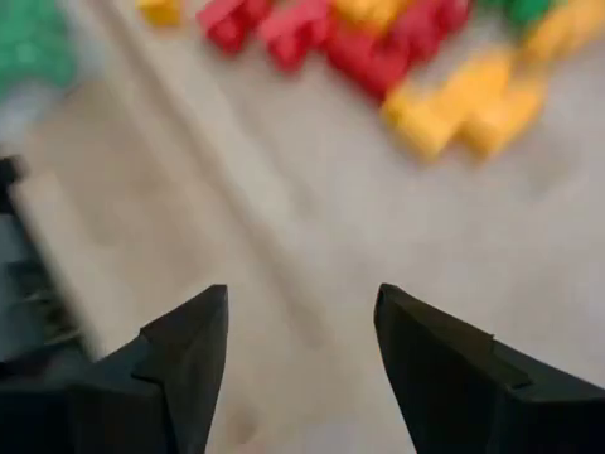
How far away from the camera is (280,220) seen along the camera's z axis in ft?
1.138

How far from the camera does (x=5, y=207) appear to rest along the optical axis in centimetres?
37.4

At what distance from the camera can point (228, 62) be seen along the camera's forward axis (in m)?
0.368

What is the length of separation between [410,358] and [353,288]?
0.814 ft

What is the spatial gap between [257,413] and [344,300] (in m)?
0.116

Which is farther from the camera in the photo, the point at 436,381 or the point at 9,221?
the point at 9,221

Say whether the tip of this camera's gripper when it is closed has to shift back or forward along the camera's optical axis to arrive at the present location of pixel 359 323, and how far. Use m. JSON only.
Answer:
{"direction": "forward", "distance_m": 0.222}

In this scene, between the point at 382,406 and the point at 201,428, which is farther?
the point at 382,406

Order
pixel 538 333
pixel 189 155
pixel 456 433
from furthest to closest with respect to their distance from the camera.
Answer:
1. pixel 189 155
2. pixel 538 333
3. pixel 456 433

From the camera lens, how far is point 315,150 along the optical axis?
351 millimetres

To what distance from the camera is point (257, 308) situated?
0.340 meters

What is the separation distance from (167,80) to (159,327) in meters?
0.350

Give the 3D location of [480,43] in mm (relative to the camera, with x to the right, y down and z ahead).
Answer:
(145, -151, 348)

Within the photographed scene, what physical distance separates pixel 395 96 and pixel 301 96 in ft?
0.261

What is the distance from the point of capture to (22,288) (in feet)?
1.065

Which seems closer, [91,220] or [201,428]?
[201,428]

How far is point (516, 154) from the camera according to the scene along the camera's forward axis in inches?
13.21

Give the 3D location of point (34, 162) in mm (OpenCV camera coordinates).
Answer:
(-262, -64, 378)

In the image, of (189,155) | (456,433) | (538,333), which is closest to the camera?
(456,433)

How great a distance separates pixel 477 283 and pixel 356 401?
132 millimetres

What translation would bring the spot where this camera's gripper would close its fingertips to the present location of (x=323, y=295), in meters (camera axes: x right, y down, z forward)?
(0.015, 0.037, 0.227)

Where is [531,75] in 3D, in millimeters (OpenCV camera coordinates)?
(181, -121, 341)

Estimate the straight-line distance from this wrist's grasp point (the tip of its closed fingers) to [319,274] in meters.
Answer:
0.230

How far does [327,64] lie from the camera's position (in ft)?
1.161

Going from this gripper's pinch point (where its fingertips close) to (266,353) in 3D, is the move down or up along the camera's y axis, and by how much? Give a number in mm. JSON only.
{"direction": "down", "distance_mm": 85}

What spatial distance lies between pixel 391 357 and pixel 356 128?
0.911ft

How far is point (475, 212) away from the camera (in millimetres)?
333
